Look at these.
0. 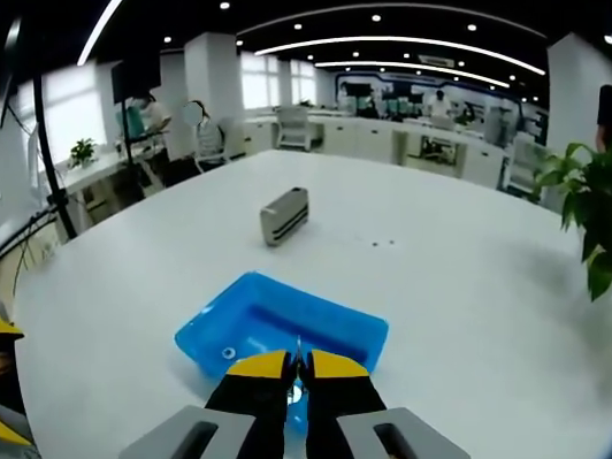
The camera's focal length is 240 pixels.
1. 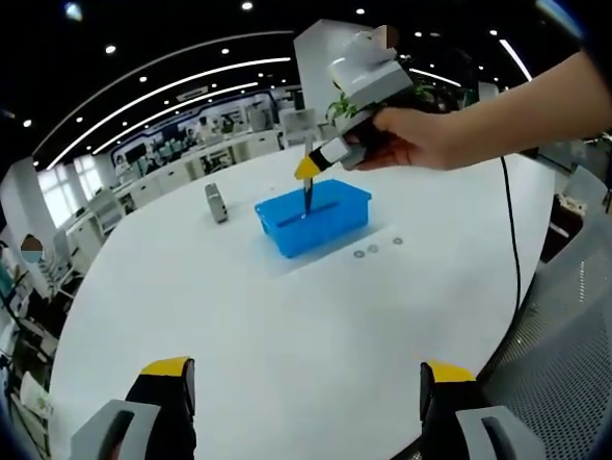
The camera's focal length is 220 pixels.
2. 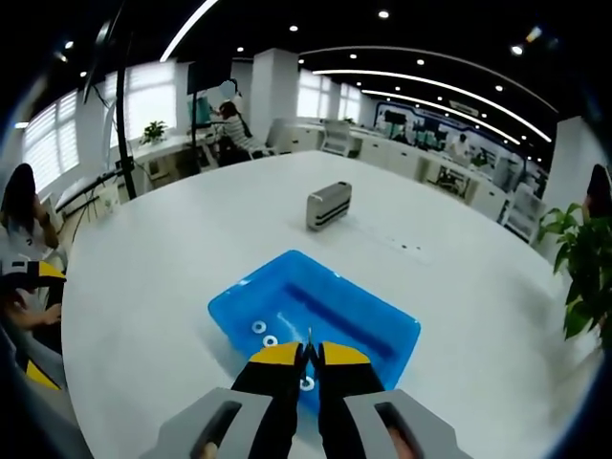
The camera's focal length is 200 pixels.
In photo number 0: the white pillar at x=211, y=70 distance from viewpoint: 3.2 meters
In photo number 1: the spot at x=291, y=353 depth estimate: 0.2 meters
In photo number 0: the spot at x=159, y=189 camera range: 2.0 meters
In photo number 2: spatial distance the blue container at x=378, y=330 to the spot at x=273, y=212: 0.3 meters
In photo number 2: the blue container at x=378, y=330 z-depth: 0.2 meters
